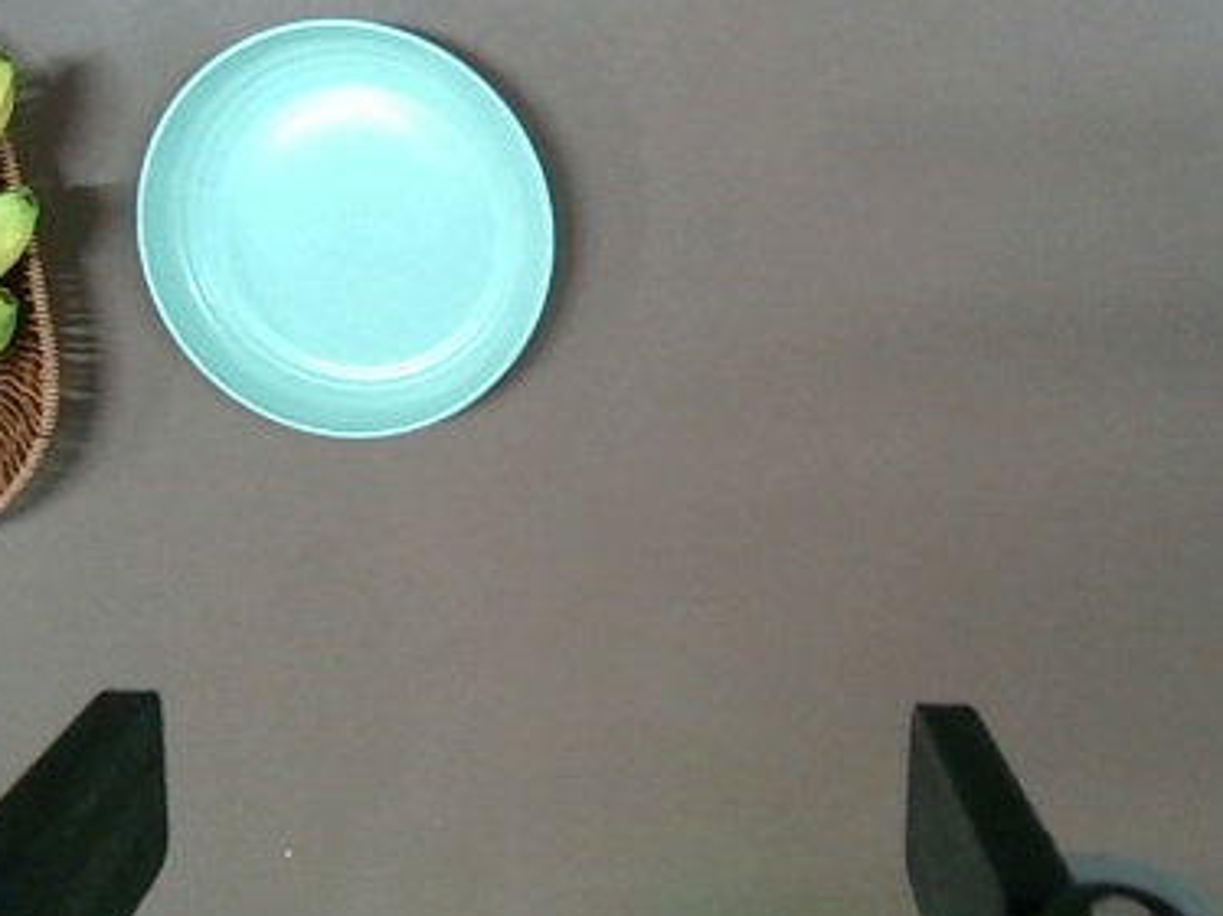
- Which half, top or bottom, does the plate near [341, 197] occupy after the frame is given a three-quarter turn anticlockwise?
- top
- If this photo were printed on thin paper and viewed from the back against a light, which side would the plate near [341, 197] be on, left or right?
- right
